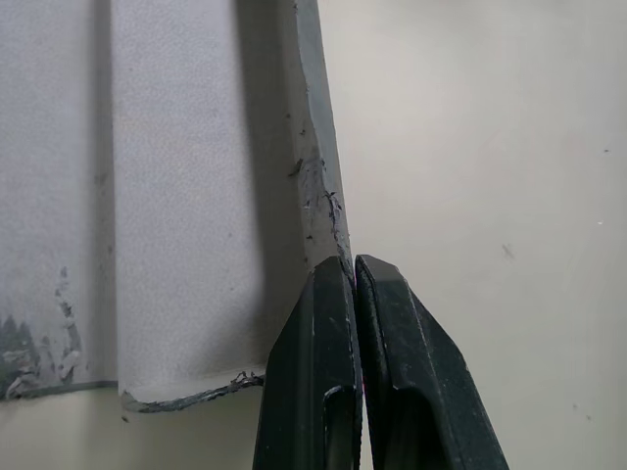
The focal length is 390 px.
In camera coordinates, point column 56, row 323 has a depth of 9.7 cm.
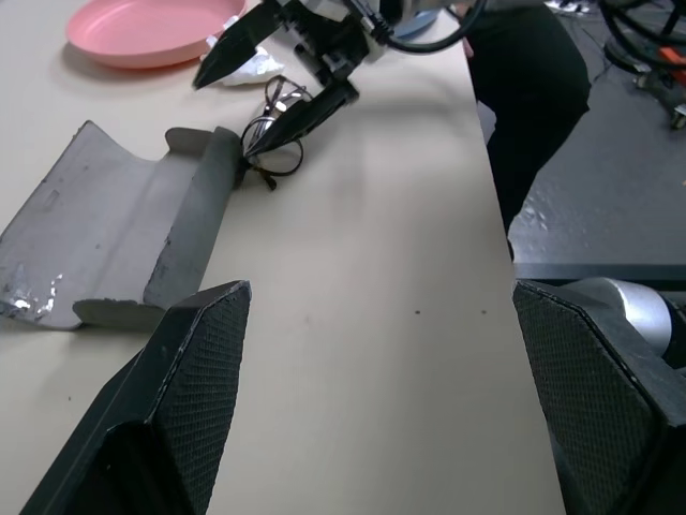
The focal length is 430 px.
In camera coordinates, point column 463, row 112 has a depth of 34.9 cm.
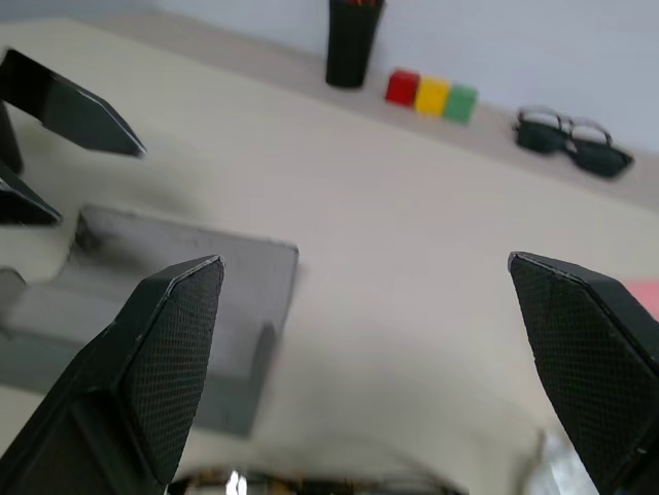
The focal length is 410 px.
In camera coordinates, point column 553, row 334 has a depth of 8.2 cm.
